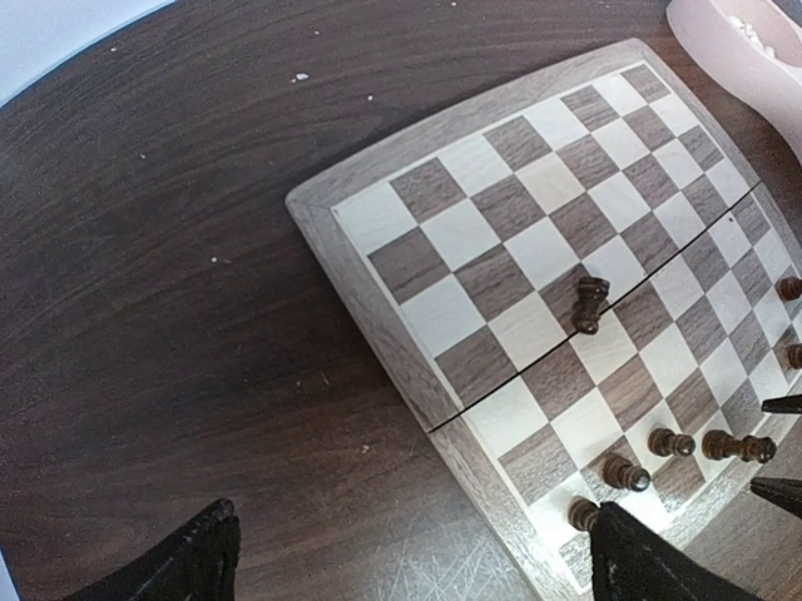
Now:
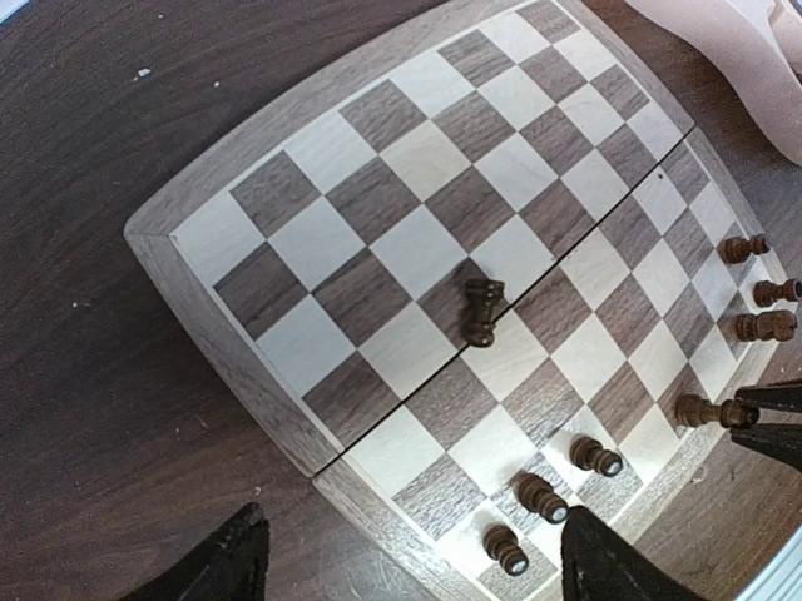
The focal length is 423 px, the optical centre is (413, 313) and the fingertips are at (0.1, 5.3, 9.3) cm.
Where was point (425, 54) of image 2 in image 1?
[551, 100]
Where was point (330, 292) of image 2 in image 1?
[469, 274]
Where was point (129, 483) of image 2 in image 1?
[234, 429]
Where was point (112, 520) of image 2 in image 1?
[205, 464]
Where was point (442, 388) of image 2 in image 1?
[552, 366]
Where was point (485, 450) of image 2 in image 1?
[581, 426]
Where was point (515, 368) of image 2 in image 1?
[611, 358]
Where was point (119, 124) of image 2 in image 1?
[276, 115]
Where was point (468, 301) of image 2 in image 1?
[579, 296]
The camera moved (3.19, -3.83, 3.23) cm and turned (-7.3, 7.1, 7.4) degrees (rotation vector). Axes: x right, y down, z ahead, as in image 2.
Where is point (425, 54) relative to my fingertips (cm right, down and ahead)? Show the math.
In image 1: (551, 100)
Lens distortion: too large to triangulate
Depth by eye: about 18.5 cm
Right of the camera: about 0.6 cm
Down from the camera: about -13.0 cm
Offset = (right, down, depth) - fingertips = (0.6, -13.0, 18.5) - (0.1, 5.3, 9.3) = (0.5, -18.3, 9.2) cm
Between the fingers? no
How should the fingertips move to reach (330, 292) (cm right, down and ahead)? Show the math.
In image 1: (469, 274)
Lens distortion: small
Corrected for the turn = (469, 274) rotated by (7.3, -7.1, -7.4) degrees = (408, 216)
Disparity in x = 408 - 330 = 78 px
Pixels from centre = 408 - 413 = -5 px
Depth = (focal length * move right - pixels from centre * move ahead) / disparity = (423 * 3.19 - (-5) * 3.23) / 78 = (1349.37 - (-16.15)) / 78 = 1365.52 / 78 = 17.5 cm
Right of the camera = (x - centre x) * depth / focal length = (330 - 413) * 17.5 / 423 = -3.4 cm
Down from the camera = (y - centre y) * depth / focal length = (292 - 313) * 17.5 / 423 = -0.9 cm
Offset = (right, down, depth) - fingertips = (-3.4, -0.9, 17.5) - (0.1, 5.3, 9.3) = (-3.5, -6.2, 8.2) cm
Between the fingers? no
